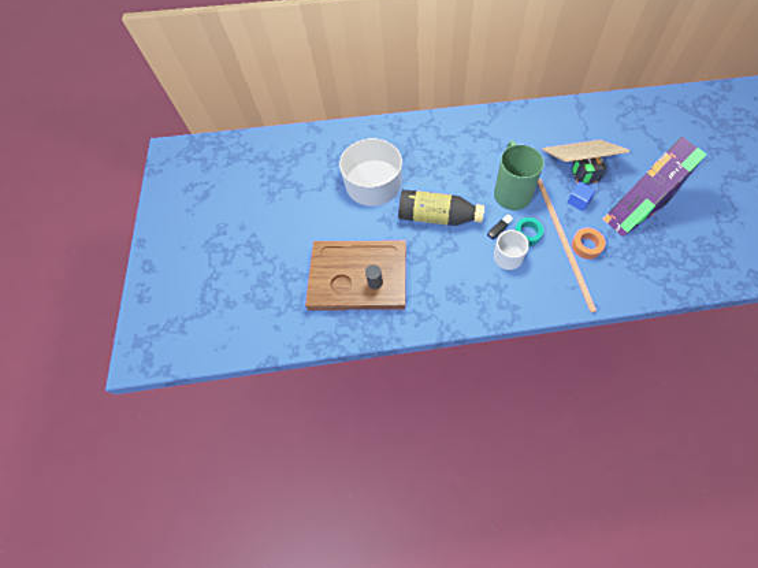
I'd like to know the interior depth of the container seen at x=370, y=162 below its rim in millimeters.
57
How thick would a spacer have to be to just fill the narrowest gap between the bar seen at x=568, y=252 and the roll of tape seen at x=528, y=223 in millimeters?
29
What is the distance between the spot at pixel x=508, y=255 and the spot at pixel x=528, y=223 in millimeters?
73
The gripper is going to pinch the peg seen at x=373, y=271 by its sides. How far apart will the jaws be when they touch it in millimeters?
25
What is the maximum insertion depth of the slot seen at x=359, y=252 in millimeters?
4
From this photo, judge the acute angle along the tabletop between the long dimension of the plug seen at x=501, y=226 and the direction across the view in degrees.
44
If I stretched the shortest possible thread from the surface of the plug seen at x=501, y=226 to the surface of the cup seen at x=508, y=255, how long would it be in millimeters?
14
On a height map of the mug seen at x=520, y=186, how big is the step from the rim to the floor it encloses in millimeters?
90
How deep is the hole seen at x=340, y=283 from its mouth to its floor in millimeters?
9
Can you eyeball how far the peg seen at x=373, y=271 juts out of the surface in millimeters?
39
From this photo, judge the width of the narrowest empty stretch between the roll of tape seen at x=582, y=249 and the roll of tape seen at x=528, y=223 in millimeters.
53
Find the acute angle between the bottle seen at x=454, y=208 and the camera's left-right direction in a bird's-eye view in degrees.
11
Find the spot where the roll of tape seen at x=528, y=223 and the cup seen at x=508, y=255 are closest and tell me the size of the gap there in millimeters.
9
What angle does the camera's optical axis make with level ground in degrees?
64
